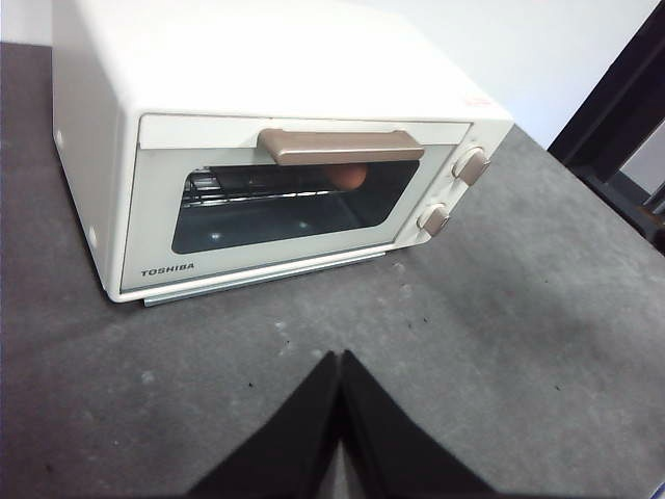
At which pixel can you see an oven, and how far away, in cm?
(281, 146), 30.2 centimeters
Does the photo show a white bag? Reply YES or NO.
NO
Depth of the spot at pixel (34, 60) from the viewer?
57.8 centimeters
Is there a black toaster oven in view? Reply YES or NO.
NO
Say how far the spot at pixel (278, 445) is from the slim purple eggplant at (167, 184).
No slim purple eggplant in view, so I can't say.
What is the distance between the spot at pixel (98, 193) and the spot at pixel (291, 478), measured point to point?
32.1 centimeters
